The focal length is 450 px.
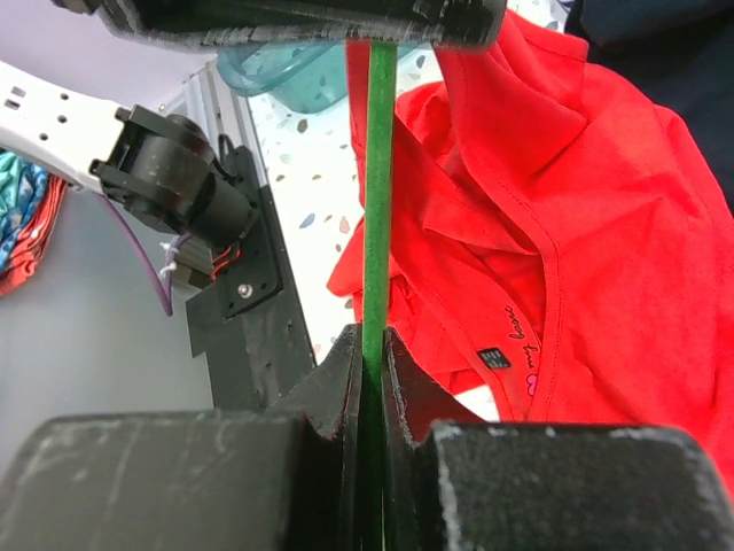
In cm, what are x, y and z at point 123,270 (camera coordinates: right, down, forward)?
(-31.0, -1.5, 54.9)

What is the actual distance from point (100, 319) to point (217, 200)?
25.2 cm

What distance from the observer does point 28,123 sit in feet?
1.033

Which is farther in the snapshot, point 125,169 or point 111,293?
point 111,293

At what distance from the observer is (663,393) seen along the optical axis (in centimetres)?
24.0

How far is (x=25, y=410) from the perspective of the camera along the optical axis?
0.544m

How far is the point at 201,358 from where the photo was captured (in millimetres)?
439

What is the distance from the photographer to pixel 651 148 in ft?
0.824

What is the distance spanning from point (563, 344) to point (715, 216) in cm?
11.2

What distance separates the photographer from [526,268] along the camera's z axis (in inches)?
10.98

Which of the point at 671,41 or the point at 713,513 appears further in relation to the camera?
the point at 671,41

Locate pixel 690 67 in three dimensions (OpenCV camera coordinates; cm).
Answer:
(19.3, -13.2, 27.3)

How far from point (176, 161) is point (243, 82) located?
128 mm

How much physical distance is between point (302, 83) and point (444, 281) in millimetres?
282

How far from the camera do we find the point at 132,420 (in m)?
0.034

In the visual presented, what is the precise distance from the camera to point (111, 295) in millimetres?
543

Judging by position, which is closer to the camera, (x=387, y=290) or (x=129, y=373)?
(x=387, y=290)

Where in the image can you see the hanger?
(379, 172)
